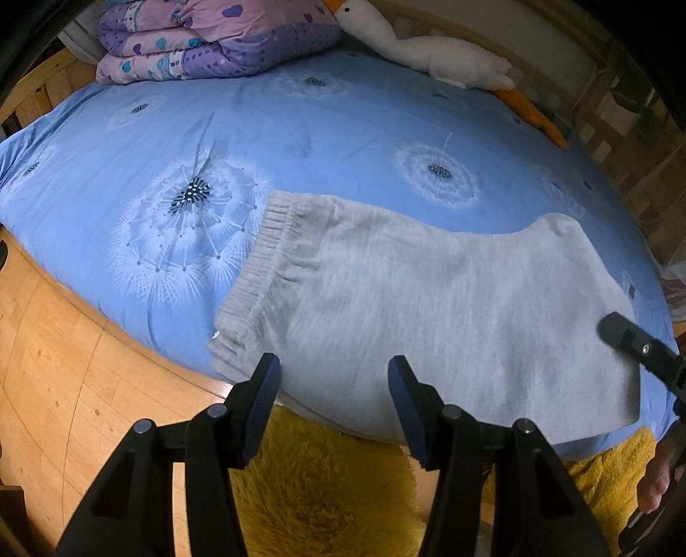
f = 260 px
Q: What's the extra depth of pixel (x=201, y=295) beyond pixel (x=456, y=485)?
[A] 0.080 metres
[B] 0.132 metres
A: B
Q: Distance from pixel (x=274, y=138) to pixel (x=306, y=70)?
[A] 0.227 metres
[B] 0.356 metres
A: B
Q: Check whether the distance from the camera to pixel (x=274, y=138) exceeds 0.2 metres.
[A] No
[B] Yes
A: B
